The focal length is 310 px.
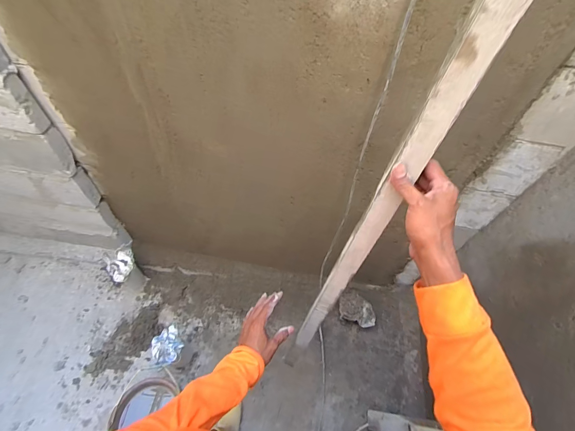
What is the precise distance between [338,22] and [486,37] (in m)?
0.46

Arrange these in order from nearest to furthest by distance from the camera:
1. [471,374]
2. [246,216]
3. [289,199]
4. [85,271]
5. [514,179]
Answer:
1. [471,374]
2. [514,179]
3. [289,199]
4. [246,216]
5. [85,271]

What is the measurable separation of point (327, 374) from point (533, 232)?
3.377 feet

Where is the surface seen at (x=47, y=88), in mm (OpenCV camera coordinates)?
(-710, -374, 909)

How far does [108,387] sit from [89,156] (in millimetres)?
980

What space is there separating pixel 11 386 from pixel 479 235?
2.00m

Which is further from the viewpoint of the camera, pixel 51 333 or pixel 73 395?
pixel 51 333

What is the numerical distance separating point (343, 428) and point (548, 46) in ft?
4.76

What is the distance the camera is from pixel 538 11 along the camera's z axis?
0.59 meters

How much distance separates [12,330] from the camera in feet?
4.63

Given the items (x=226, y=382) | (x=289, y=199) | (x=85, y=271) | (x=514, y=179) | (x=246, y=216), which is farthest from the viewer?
(x=85, y=271)

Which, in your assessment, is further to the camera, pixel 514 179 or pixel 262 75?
pixel 514 179

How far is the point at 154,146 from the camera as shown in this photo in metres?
1.03

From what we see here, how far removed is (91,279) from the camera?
1564mm

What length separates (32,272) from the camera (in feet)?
5.08

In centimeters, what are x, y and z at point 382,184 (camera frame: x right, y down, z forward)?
(13.1, -4.2, 42.6)

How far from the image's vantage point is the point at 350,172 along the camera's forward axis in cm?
99.8

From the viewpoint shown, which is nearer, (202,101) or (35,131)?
(202,101)

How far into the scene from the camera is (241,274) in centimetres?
164.0

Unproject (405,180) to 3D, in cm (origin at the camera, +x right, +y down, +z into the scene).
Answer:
(14.8, -4.4, 38.7)

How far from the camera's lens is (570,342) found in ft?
2.41

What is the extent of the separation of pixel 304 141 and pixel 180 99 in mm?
378

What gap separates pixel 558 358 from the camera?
754 millimetres
